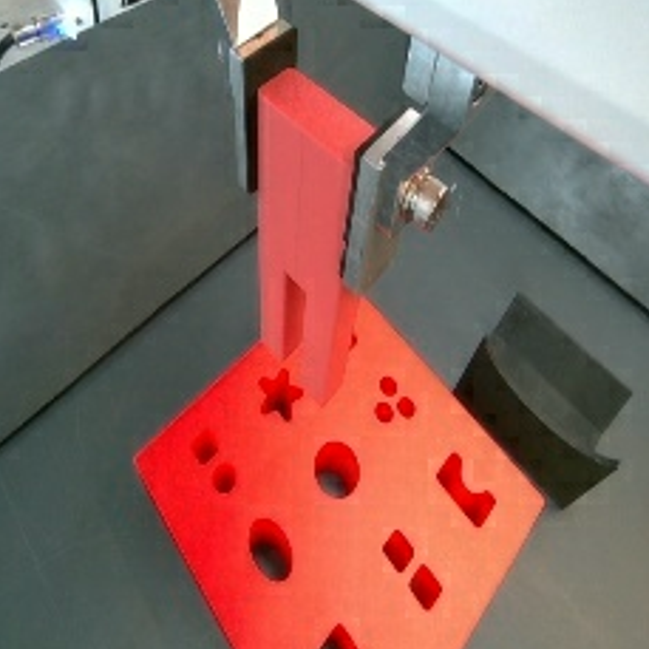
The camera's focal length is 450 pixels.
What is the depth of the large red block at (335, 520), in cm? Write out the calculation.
True size ~ 22.7 cm
Edge pixels: (219, 623), (461, 409)
Apparent size = sqrt((461 - 219)**2 + (623 - 409)**2) = 323 px
Depth = focal length * true size / apparent size = 450 * 22.7 / 323 = 31.6 cm
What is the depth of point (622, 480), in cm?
40.4
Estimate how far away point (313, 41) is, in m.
0.498
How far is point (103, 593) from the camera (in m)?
0.341
